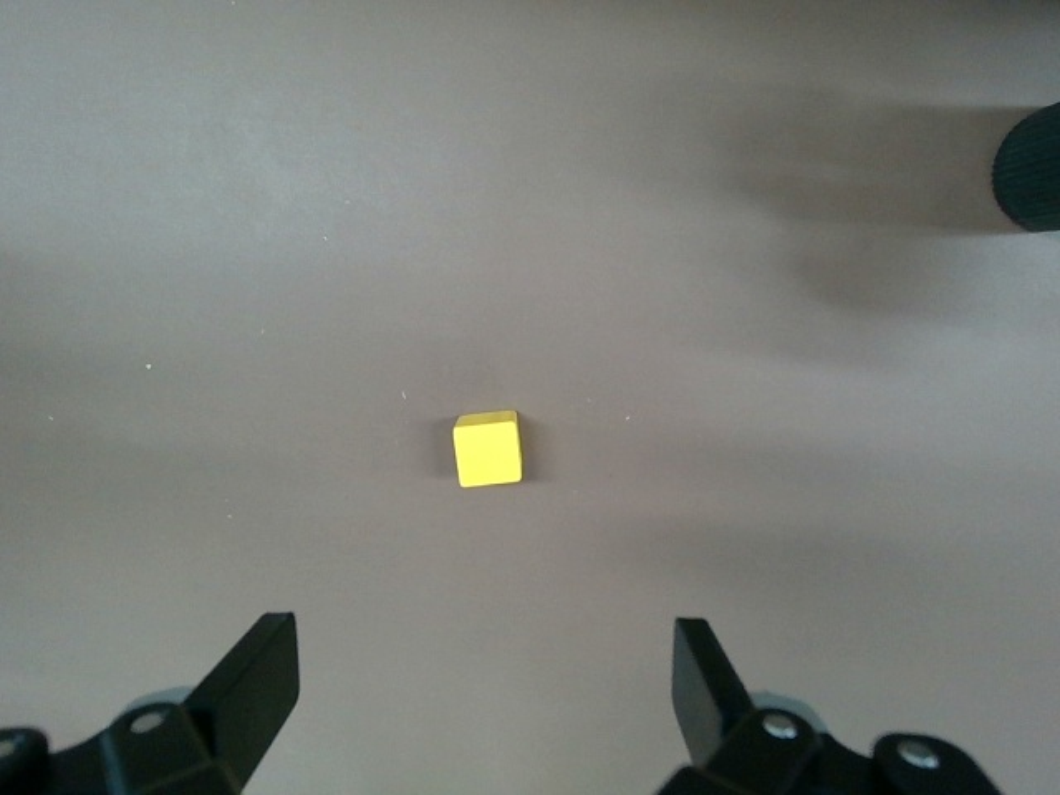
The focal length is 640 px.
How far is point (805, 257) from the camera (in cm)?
51.9
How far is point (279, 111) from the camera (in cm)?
50.4
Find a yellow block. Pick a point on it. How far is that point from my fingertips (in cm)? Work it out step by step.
Where the fingertips would meet: pixel (491, 633), depth ≈ 16.4 cm
Yellow block: pixel (484, 438), depth ≈ 50.4 cm
Ahead = object depth − fingertip depth = 50.4 − 16.4 = 34.0 cm
Right of the fingertips ≈ -2.8 cm
Down from the fingertips ≈ -3.0 cm
Distance = √(ahead² + right² + down²) = √(34.0² + (-2.8)² + (-3.0)²) = 34.2 cm
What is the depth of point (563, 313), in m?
0.532
